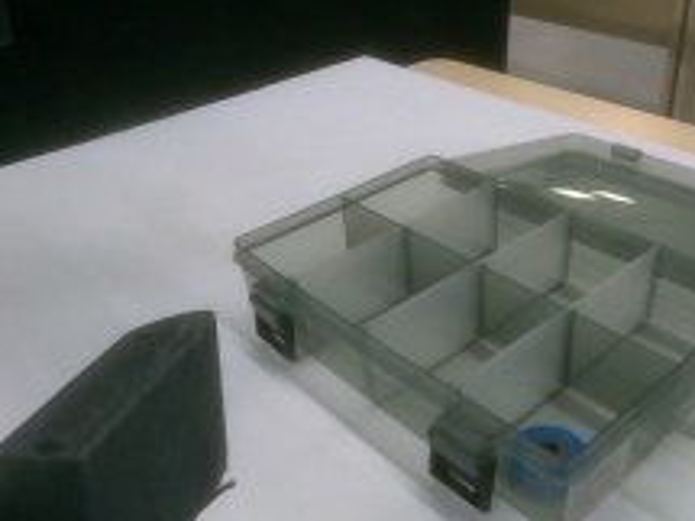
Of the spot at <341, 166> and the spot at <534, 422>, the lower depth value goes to the spot at <534, 422>.
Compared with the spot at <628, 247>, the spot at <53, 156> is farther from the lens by 241mm.
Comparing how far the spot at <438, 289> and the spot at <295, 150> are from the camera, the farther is the spot at <295, 150>.
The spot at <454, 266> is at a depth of 313mm.
